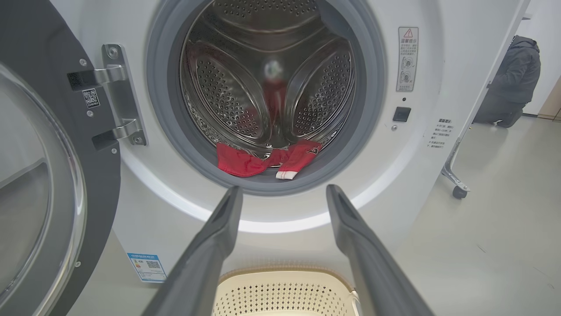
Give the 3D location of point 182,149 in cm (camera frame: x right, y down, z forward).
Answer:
(-14.9, -2.9, 32.2)

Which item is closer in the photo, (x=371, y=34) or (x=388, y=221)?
(x=371, y=34)

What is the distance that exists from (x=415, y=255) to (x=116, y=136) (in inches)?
35.04

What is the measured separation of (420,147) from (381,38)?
0.528 ft

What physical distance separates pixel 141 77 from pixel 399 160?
1.254 feet

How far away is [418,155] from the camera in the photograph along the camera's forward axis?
319 mm

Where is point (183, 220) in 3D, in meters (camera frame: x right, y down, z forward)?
(-0.176, 0.094, 0.383)

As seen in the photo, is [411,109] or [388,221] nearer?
[411,109]

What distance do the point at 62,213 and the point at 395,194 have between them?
17.40 inches

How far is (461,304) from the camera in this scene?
0.618 metres

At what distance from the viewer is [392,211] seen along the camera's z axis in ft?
1.280

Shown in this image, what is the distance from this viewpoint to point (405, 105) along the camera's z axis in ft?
0.947

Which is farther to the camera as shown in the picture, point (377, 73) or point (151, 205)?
point (151, 205)

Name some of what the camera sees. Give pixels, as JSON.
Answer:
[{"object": "washing machine door", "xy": [39, 175]}]

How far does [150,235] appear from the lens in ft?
1.331

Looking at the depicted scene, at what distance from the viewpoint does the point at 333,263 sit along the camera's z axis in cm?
46.7

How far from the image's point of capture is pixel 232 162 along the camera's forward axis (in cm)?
37.7

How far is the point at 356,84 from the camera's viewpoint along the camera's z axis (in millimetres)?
301
